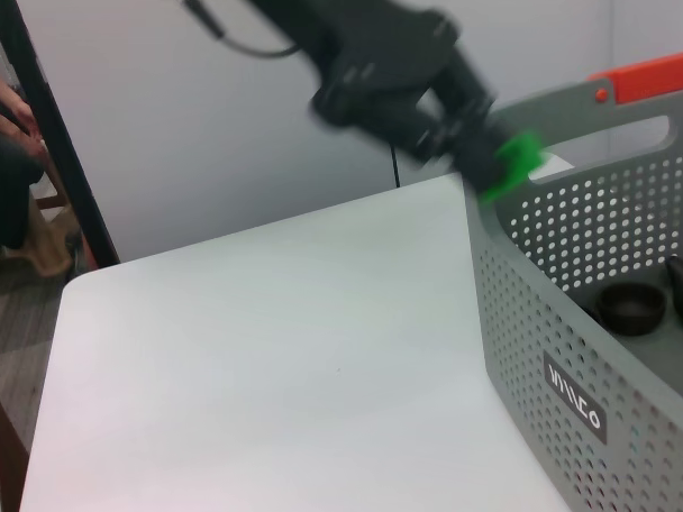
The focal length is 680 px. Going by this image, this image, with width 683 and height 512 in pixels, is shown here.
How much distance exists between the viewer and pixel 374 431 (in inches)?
19.13

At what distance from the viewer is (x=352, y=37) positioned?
1.152 feet

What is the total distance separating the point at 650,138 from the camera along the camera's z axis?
0.795 meters

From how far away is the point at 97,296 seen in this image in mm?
725

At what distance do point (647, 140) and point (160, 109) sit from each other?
0.576 metres

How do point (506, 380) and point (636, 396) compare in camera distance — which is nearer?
point (636, 396)

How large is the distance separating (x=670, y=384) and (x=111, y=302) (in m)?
0.522

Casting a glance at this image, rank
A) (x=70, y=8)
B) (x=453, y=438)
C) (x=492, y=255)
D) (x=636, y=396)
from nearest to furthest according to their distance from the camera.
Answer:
(x=636, y=396) < (x=492, y=255) < (x=453, y=438) < (x=70, y=8)

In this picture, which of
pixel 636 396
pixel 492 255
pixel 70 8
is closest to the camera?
pixel 636 396

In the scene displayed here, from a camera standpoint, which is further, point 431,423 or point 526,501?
point 431,423

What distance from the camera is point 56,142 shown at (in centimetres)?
112.7

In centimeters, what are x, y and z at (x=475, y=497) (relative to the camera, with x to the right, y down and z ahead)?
(8.3, 15.0, 42.1)

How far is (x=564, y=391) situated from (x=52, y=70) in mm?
670

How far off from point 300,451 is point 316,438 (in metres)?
0.015

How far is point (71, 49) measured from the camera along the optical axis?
76.7 centimetres

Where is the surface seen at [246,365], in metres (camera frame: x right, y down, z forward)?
(-0.081, 0.093, 0.579)

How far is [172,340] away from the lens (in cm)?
63.1

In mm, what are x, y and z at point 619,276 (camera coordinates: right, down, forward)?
(218, 16, 534)

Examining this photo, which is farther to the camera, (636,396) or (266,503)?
(266,503)

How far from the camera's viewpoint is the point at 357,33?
35.2 cm

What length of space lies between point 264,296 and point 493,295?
0.969 feet

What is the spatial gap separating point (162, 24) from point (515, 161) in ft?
1.763

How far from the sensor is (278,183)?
90.4 cm
